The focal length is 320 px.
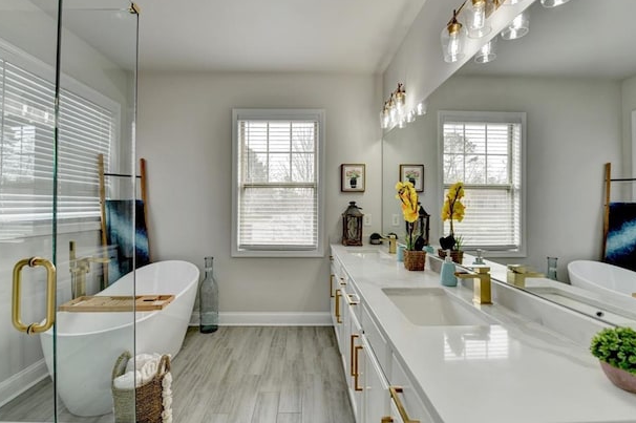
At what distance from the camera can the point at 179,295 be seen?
2676mm

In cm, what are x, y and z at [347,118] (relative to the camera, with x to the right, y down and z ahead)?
(33, -103, 348)

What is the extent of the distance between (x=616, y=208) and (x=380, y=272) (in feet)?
4.03

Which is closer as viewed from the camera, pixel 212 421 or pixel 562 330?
pixel 562 330

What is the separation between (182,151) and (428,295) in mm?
2988

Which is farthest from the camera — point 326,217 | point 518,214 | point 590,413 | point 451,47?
point 326,217

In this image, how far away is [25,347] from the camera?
1.51 meters

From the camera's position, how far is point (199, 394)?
2.22 m

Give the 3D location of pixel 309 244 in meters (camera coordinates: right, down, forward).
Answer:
(-0.10, 0.35, 3.46)

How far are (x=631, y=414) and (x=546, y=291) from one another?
1.94 ft

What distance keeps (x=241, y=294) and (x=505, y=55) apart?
3.12m

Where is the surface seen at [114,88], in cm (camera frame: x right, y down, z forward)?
(-104, -63, 163)

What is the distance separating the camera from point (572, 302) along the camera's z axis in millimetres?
1040

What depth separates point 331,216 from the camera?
3.48 m

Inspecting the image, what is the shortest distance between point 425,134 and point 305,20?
1.35m

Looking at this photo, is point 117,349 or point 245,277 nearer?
point 117,349

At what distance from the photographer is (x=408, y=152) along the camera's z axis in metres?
2.50

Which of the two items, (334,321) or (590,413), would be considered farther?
(334,321)

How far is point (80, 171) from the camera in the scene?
1.46 meters

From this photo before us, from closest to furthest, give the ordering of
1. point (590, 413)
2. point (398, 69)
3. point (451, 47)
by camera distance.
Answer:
point (590, 413), point (451, 47), point (398, 69)

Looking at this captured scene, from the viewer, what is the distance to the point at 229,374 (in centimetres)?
247

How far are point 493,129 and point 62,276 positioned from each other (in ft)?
6.58

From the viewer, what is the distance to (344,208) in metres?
3.49
